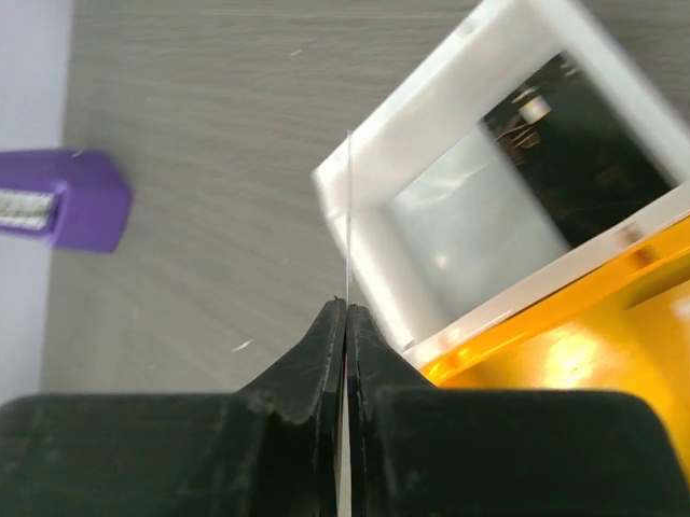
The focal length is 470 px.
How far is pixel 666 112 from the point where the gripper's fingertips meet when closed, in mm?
136

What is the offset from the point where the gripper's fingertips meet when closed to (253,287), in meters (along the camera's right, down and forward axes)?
(-0.080, 0.008, 0.263)

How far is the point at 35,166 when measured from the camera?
1.626 feet

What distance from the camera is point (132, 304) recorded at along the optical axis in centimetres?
54.0

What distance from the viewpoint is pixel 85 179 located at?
51.1cm

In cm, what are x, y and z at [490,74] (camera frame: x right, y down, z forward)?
(7.7, -9.7, 24.5)

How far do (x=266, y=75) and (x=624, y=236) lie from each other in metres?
0.316

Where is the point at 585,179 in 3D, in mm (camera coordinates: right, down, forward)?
(121, -40, 230)

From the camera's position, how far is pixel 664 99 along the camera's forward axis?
22.6 cm

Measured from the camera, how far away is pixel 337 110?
1.146 ft

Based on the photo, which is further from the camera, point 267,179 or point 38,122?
point 38,122

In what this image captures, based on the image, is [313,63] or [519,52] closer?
[519,52]

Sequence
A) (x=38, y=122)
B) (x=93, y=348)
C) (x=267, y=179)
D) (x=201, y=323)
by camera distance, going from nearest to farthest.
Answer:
(x=267, y=179)
(x=201, y=323)
(x=93, y=348)
(x=38, y=122)

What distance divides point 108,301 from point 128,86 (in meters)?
0.255

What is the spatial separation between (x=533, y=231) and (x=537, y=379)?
0.277 ft

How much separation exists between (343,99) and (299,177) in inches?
2.76

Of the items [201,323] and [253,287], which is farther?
[201,323]

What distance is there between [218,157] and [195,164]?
0.117 feet

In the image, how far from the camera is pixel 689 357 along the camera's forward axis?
0.207m

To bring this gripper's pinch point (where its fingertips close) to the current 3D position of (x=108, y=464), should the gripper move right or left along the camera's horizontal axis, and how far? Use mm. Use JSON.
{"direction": "left", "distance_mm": 16}

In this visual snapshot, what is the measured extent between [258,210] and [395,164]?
0.508ft

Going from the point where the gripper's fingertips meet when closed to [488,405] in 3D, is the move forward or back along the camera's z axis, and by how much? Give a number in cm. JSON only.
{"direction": "back", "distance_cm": 11.6}

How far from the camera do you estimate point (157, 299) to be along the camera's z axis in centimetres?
50.6

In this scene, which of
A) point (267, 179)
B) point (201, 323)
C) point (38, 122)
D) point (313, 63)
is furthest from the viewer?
point (38, 122)

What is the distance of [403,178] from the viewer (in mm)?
307

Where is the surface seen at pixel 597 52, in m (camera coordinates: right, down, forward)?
(0.100, -0.082, 0.181)

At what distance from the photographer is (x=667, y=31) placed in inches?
8.84
